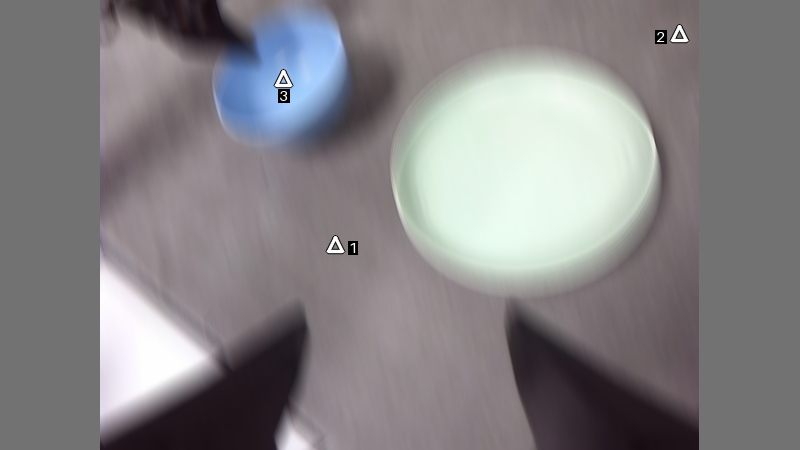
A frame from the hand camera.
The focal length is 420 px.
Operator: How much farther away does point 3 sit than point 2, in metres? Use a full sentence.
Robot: The difference in camera distance, point 3 minus point 2, is 0.093 meters.
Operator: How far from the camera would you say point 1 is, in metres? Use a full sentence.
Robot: The estimated depth of point 1 from the camera is 0.376 meters.
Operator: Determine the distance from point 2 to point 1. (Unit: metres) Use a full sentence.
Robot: In the real scene, point 2 and point 1 are separated by 0.353 meters, point to point.
